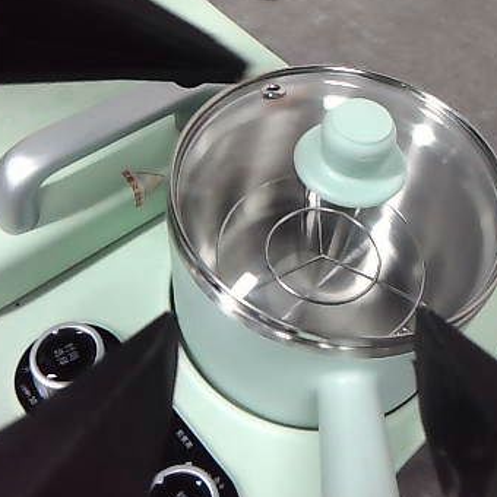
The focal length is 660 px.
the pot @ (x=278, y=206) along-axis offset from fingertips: 20.2 centimeters
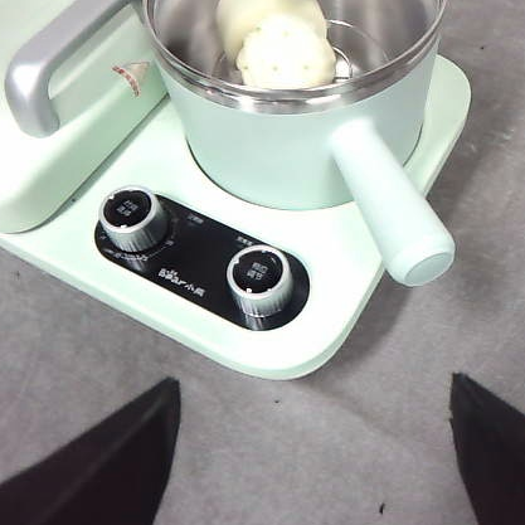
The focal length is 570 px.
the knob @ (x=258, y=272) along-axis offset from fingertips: 16.6 centimeters
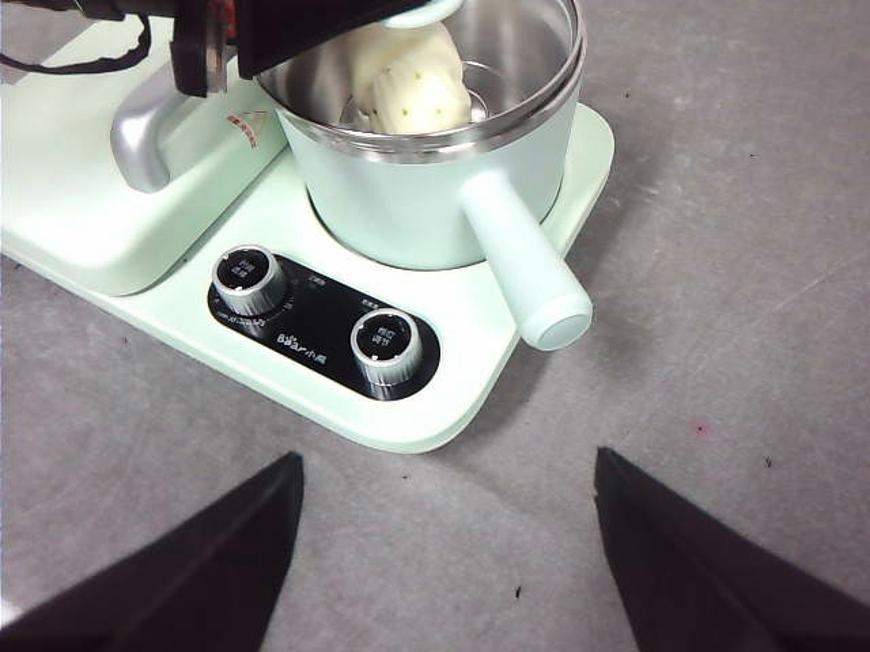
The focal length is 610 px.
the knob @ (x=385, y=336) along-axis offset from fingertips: 16.7 centimeters
